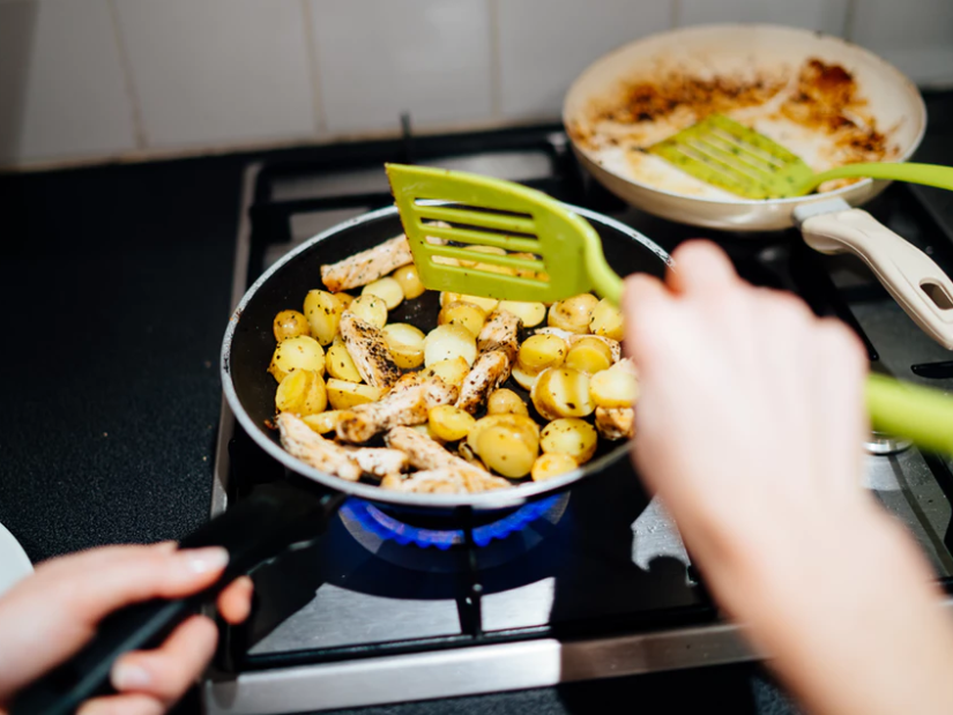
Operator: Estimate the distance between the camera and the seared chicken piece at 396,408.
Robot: About 68.0 cm.
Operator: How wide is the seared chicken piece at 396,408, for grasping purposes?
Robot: About 2.1 cm.
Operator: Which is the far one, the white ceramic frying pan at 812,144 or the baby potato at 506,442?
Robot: The white ceramic frying pan.
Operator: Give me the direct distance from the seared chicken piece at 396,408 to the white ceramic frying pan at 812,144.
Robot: About 38.8 cm.
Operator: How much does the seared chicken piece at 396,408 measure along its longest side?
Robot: About 7.2 cm.
